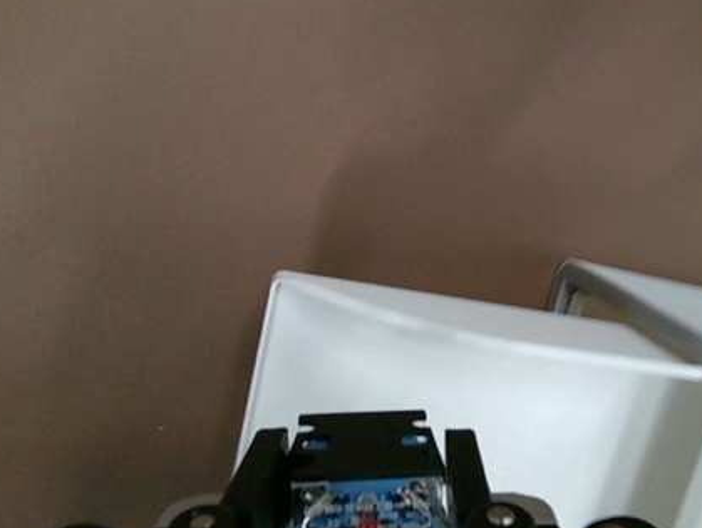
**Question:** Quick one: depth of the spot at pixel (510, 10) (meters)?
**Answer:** 0.341 meters

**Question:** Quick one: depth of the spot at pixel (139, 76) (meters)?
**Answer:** 0.325 meters

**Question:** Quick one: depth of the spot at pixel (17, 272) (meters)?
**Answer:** 0.345 meters

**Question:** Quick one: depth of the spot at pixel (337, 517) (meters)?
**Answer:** 0.142 meters

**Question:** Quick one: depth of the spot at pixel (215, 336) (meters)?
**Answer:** 0.370 meters

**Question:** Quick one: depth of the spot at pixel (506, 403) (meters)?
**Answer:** 0.317 meters

